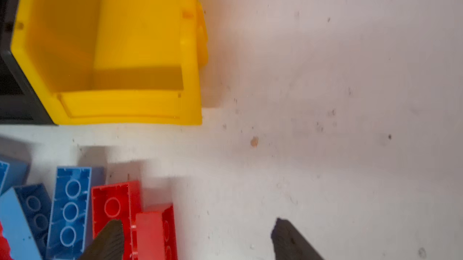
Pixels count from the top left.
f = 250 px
<question>If each half of the frame held a separate inventory, which half's inventory, right or left, would be missing the yellow container at [110, 36]?
a. left
b. right</question>
<answer>b</answer>
<question>Poking the yellow container at [110, 36] so it moves toward the image's vertical centre line: left or right side?
a. right
b. left</question>
<answer>b</answer>
